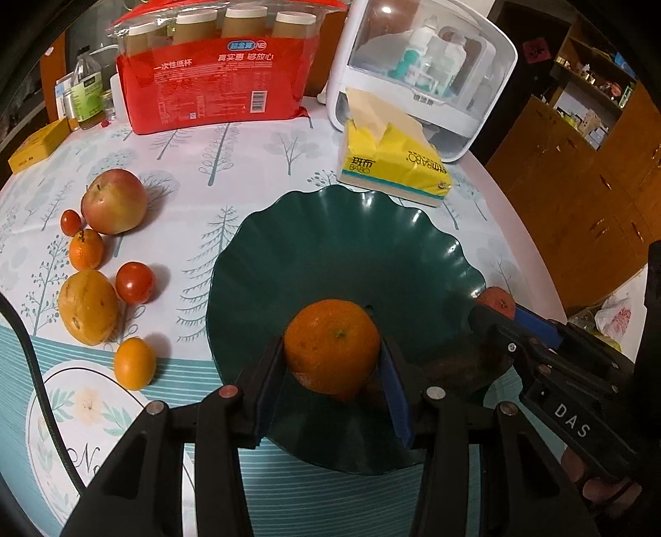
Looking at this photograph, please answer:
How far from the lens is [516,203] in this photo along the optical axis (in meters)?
1.398

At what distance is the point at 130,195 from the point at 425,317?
28.2 cm

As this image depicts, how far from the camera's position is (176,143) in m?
0.271

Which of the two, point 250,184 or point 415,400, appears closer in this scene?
point 415,400

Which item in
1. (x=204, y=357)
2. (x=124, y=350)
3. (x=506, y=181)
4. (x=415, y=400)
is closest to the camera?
(x=415, y=400)

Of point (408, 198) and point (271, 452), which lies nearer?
point (271, 452)

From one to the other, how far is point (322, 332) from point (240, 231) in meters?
0.119

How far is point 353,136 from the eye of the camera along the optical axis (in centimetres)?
25.9

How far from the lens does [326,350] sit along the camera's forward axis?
0.332 ft

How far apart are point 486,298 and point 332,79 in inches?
14.67

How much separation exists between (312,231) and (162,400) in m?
0.185

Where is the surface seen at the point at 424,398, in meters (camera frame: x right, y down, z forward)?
(0.030, 0.038, 0.071)

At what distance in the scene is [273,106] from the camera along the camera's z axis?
316mm

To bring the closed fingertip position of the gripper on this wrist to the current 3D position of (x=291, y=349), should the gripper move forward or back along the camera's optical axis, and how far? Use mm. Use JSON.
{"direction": "back", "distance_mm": 26}

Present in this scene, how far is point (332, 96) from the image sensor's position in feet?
1.009

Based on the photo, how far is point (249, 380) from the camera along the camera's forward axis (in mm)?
82

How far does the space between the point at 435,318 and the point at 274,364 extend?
0.539ft

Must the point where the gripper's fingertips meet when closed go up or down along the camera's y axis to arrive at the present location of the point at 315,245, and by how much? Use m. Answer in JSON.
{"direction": "up", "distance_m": 0.065}

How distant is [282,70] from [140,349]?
0.364 m

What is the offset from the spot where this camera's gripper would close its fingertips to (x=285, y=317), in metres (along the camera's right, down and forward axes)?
(-0.032, -0.007, 0.051)

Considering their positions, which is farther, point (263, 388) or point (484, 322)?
point (484, 322)

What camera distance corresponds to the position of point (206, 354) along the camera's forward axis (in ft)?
0.525

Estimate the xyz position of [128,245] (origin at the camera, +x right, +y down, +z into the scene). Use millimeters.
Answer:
(-189, -32, 183)

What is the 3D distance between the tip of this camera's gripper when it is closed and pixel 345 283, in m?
0.085

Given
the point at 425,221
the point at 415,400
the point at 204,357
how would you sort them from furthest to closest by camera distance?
the point at 425,221
the point at 204,357
the point at 415,400

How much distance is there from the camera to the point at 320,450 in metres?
0.127

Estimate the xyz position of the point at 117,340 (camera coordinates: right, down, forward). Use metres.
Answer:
(-0.165, 0.047, 0.143)
